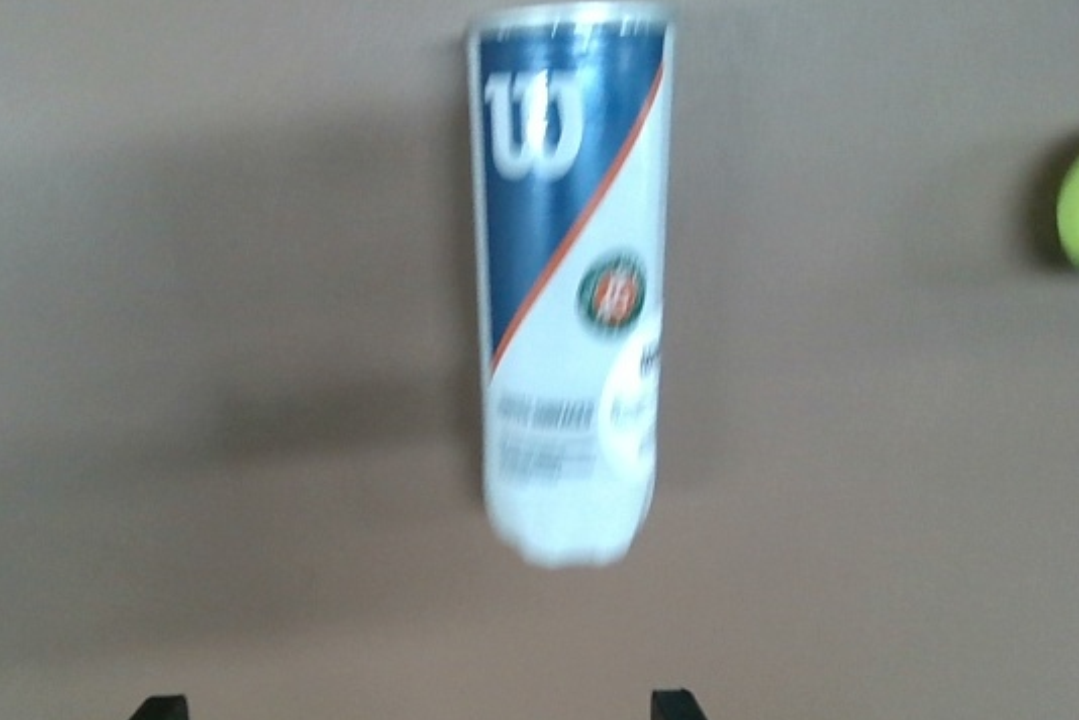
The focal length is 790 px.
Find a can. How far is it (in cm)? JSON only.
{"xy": [570, 81], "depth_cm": 25.5}
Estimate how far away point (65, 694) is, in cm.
44.9
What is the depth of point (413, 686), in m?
0.440
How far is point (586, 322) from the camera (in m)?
0.286
